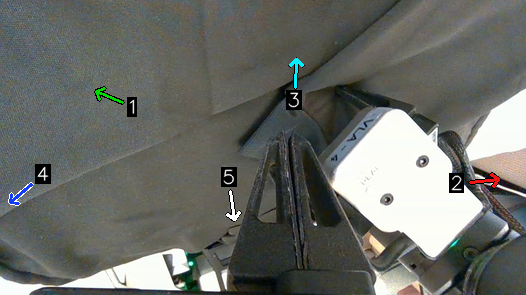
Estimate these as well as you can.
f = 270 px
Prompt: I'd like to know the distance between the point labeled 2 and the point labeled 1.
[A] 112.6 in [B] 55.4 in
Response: B

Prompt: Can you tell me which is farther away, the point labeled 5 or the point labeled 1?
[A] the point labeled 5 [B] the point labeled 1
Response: A

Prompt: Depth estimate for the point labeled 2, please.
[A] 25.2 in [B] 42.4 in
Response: B

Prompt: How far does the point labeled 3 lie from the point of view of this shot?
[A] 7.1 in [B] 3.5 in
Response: A

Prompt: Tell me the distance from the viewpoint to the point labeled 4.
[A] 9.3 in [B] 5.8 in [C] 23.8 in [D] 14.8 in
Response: B

